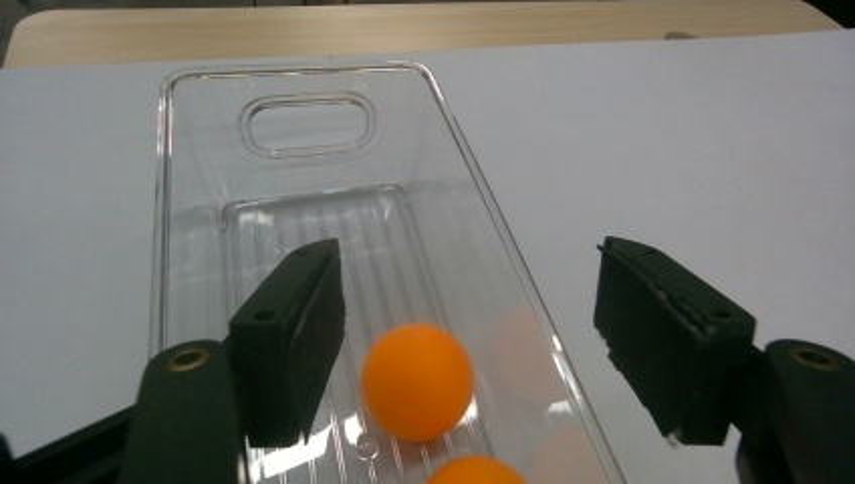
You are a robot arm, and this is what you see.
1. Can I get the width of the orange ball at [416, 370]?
3.8 cm
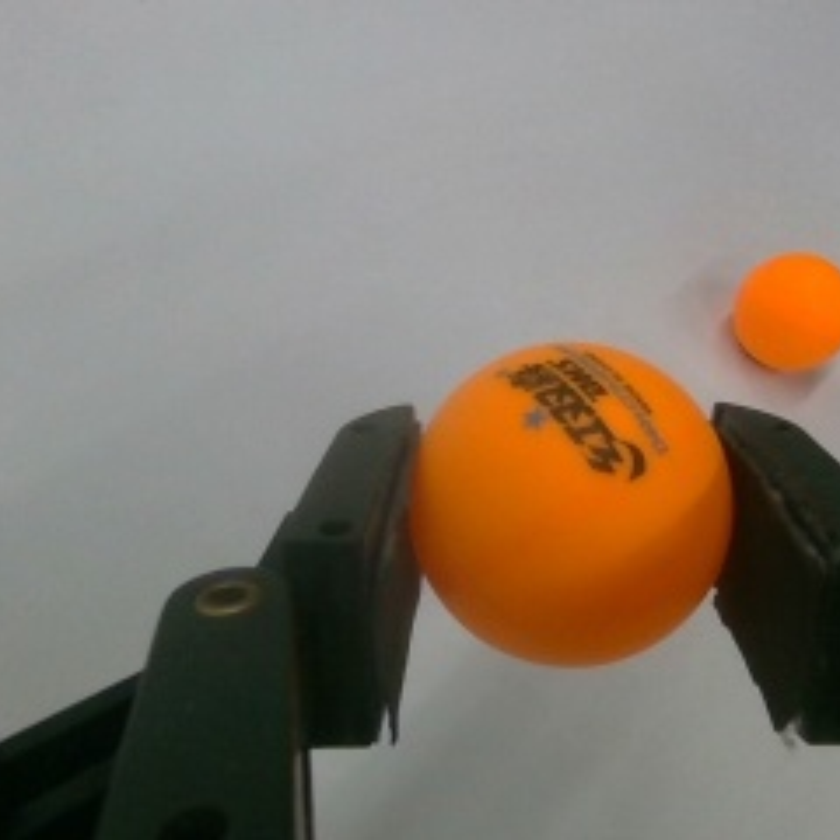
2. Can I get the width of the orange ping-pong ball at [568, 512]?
3.3 cm
